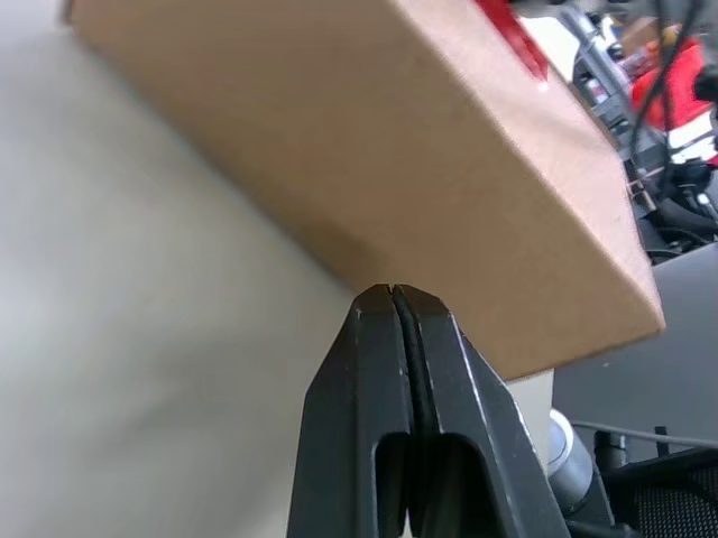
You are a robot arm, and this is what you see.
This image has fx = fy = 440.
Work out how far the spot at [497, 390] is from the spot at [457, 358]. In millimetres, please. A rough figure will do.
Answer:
8 mm
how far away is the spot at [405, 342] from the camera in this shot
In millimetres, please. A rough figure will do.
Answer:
71 mm.
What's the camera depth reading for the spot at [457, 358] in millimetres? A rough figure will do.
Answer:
67 mm or so.
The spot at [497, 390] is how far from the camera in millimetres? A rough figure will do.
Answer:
Maybe 66 mm.
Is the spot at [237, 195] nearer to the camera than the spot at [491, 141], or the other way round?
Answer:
The spot at [491, 141], I think.
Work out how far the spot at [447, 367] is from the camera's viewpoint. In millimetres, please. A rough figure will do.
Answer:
Looks like 65 mm.
